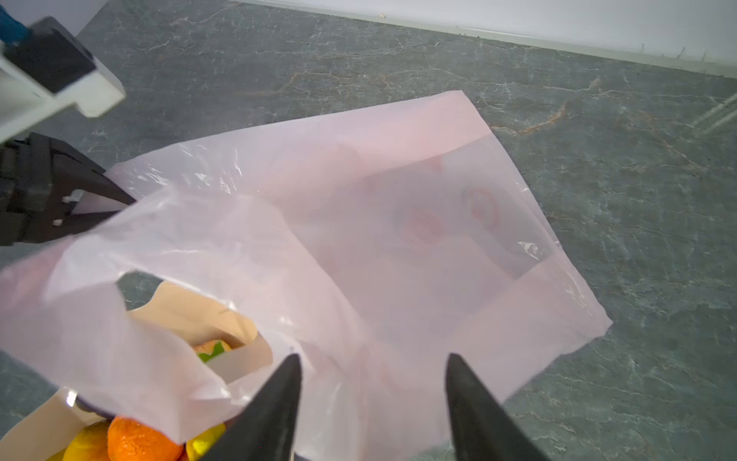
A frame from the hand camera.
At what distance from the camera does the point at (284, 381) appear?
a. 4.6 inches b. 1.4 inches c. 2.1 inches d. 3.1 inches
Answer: d.
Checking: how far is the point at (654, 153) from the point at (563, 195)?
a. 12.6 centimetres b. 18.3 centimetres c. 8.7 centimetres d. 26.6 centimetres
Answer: a.
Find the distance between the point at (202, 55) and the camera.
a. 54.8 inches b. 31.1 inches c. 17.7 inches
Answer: c.
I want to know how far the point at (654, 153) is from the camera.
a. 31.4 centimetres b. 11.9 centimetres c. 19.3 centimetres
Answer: a.
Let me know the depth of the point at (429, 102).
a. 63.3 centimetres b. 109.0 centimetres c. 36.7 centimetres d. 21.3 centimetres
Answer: c.
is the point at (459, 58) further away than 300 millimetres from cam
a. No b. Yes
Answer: b.
